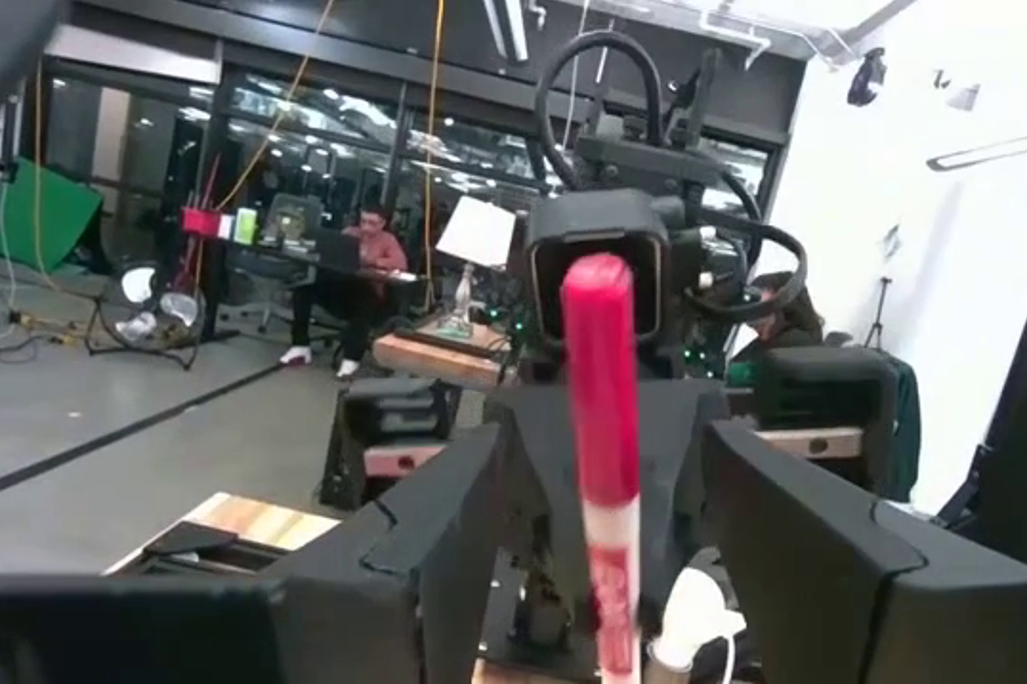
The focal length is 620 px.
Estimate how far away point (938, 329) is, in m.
3.69
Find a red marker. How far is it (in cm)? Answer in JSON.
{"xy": [596, 291], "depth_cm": 9.6}
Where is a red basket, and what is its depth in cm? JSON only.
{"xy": [201, 222], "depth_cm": 383.6}
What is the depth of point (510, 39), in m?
3.93
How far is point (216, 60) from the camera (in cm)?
440.2
